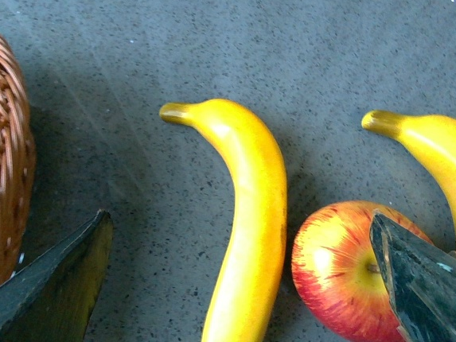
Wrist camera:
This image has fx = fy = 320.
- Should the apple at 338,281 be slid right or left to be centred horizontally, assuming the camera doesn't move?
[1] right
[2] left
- [2]
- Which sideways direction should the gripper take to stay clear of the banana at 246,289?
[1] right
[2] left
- [2]
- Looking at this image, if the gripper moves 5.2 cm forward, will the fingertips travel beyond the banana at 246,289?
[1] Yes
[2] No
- [1]
